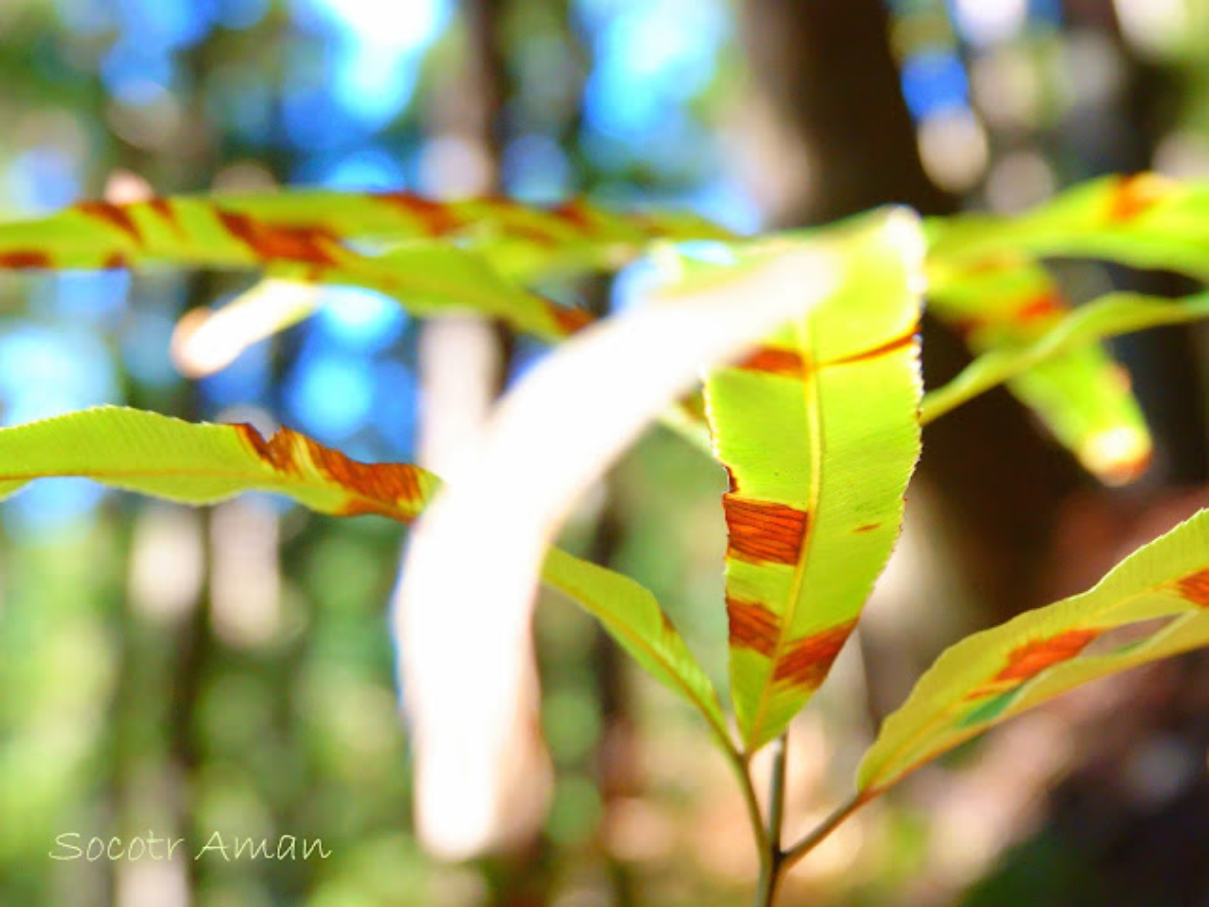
Camera distance of the narrow green leaflet near x=818, y=471 in cm? No need to be exact. Return JSON. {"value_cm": 20}
Tell me the distance from the camera to the sunlit leaf near x=550, y=484. Answer in cm. No need to be exact. Return JSON. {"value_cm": 15}
Report the point-to-point distance between the surface at x=811, y=626 and the narrow green leaflet near x=818, y=471. Answer in cm. No need to be exact. Return JSON. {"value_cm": 3}
please estimate depth for the surface at x=811, y=626
Answer in cm. No need to be exact. Return JSON. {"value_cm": 22}
